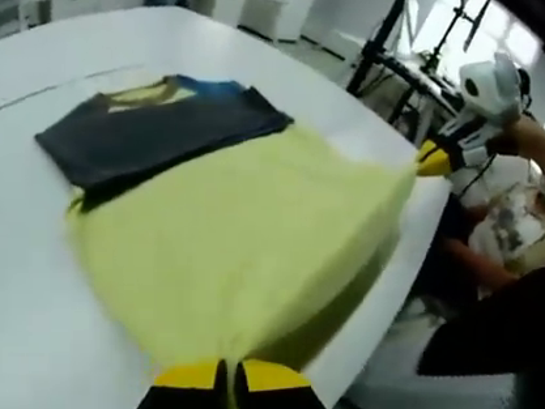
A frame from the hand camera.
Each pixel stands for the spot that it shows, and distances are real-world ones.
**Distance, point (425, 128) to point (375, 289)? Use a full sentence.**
The distance separating point (425, 128) and point (375, 289) is roughly 187.1 cm.

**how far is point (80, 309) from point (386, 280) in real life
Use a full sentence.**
As the crow flies, point (386, 280) to point (80, 309) is 30.3 cm.

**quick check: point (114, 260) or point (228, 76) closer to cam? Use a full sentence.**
Point (114, 260) and point (228, 76) differ in depth, and the closer of them is point (114, 260).

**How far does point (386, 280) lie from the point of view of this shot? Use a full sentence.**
The picture puts point (386, 280) at a depth of 29.0 cm.

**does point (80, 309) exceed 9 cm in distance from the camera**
Yes.

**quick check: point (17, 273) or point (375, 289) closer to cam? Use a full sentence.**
In the depth comparison of point (17, 273) and point (375, 289), the closer one is point (17, 273).

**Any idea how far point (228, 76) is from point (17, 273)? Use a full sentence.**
The real-world distance between point (228, 76) and point (17, 273) is approximately 46.8 cm.

